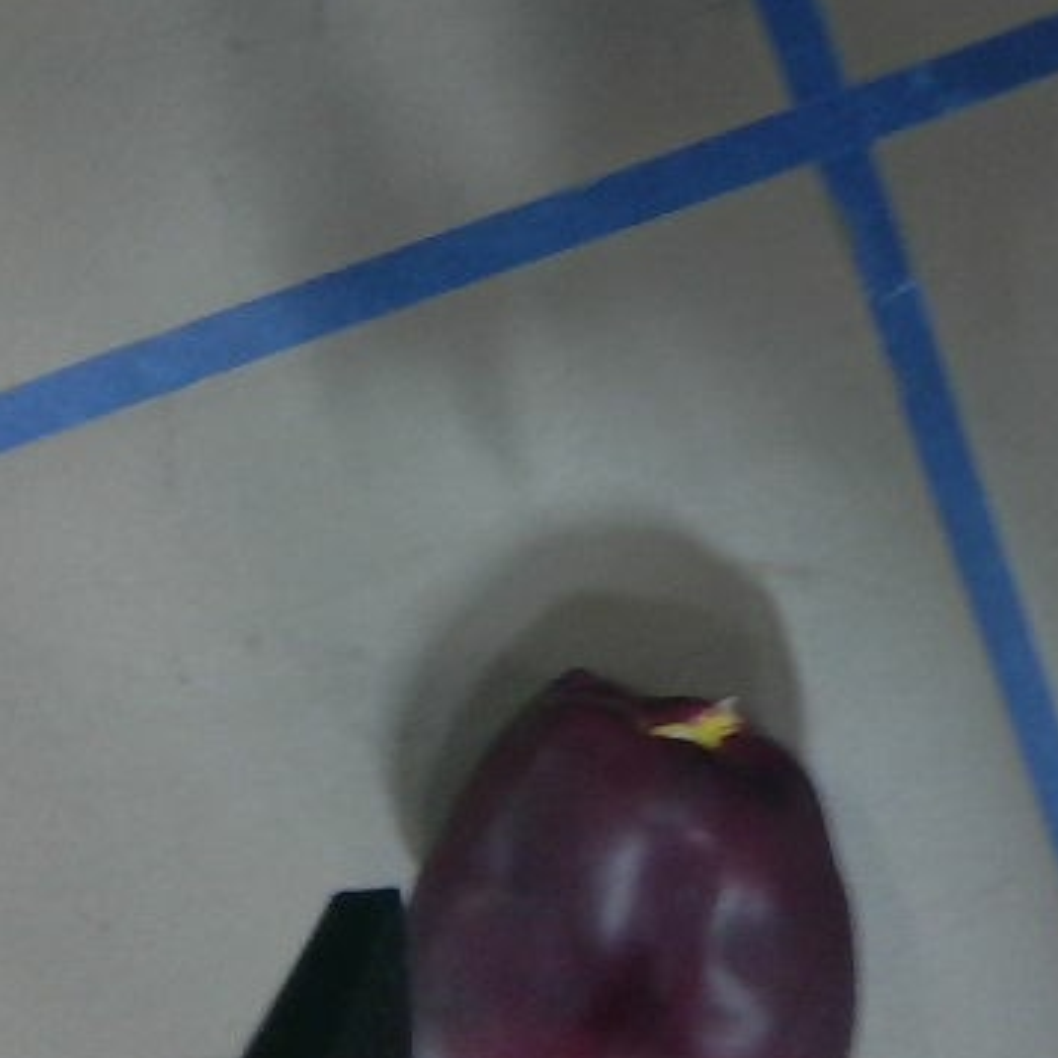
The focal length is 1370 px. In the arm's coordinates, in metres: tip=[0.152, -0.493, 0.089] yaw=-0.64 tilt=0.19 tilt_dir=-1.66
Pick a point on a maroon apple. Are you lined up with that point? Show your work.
Maroon apple: at (635, 920)
Going straight down, the gripper lands at: (725, 584)
Gap right in the picture: about -0.020 m
Gap up in the picture: about -0.036 m
Picture right, in the arm's axes = (cos(yaw), sin(yaw)) = (cos(-0.64), sin(-0.64)) = (0.802, -0.597)
Picture up, in the arm's axes = (-sin(yaw), cos(yaw)) = (0.597, 0.802)
Move = gap right * picture right + gap up * picture up = -0.020 * (0.802, -0.597) + (-0.036) * (0.597, 0.802) = (-0.038, -0.017) m
Goal = tip + move = (0.152, -0.493) + (-0.038, -0.017) = (0.114, -0.510) m
Length of the move = sqrt((-0.038)^2 + (-0.017)^2) = 0.042 m
Lined up (within 0.02 m)? 0.042 >= 0.02, so no
